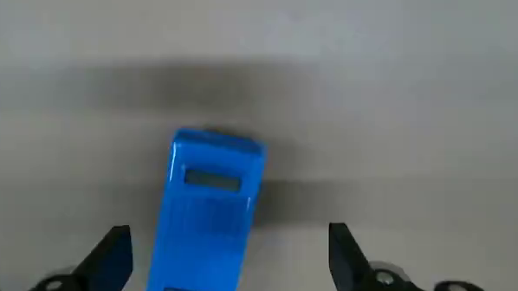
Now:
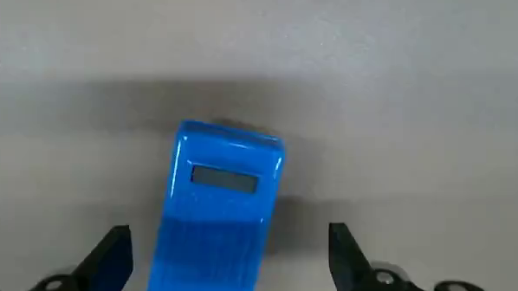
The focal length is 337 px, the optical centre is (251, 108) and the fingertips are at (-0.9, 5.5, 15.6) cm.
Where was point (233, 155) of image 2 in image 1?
[220, 160]
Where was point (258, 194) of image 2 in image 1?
[242, 193]
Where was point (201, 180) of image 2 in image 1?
[193, 181]
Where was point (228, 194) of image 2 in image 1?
[216, 193]
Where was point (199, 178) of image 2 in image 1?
[191, 180]
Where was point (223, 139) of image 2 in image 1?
[212, 146]
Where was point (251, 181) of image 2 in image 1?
[236, 181]
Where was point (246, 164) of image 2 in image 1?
[232, 168]
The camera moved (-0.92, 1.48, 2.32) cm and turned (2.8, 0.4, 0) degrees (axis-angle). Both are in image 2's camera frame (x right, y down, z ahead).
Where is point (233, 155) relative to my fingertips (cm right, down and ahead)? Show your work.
Match in image 1: (220, 160)
Lens distortion: small
With the camera's turn undone = (220, 160) rotated by (-2.8, -0.4, 0) degrees = (217, 177)
Disparity in y = 177 − 155 = 22 px
Pixels from centre = 177 − 108 = 69 px
Depth = (focal length × move down − pixels from centre × move ahead) ÷ disparity = (337 × 1.48 − 69 × 2.32) ÷ 22 = (498.76 − 160.08) ÷ 22 = 338.68 ÷ 22 = 15.4 cm
Right of the camera = (x − centre x) × depth ÷ focal length = (233 − 251) × 15.4 ÷ 337 = -0.8 cm
Down from the camera = (y − centre y) × depth ÷ focal length = (155 − 108) × 15.4 ÷ 337 = 2.1 cm
From the fingertips = (right, down, depth) − fingertips = (-0.8, 2.1, 15.4) − (-0.9, 5.5, 15.6) = (0.1, -3.4, -0.2) cm
Between the fingers? no
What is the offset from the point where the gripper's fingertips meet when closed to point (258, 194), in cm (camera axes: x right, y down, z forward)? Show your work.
Match in image 1: (242, 193)
Lens distortion: small
With the camera's turn undone = (242, 193) rotated by (-2.8, -0.4, 0) degrees = (240, 211)
Disparity in x = 240 − 258 = -18 px
Pixels from centre = 240 − 251 = -11 px
Depth = (focal length × move right − pixels from centre × move ahead) ÷ disparity = (337 × (-0.92) − (-11) × 2.32) ÷ (-18) = (-310.04 − (-25.52)) ÷ (-18) = -284.52 ÷ (-18) = 15.8 cm
Right of the camera = (x − centre x) × depth ÷ focal length = (258 − 251) × 15.8 ÷ 337 = 0.3 cm
Down from the camera = (y − centre y) × depth ÷ focal length = (194 − 108) × 15.8 ÷ 337 = 4.0 cm
From the fingertips = (right, down, depth) − fingertips = (0.3, 4.0, 15.8) − (-0.9, 5.5, 15.6) = (1.2, -1.5, 0.2) cm
Between the fingers? maybe
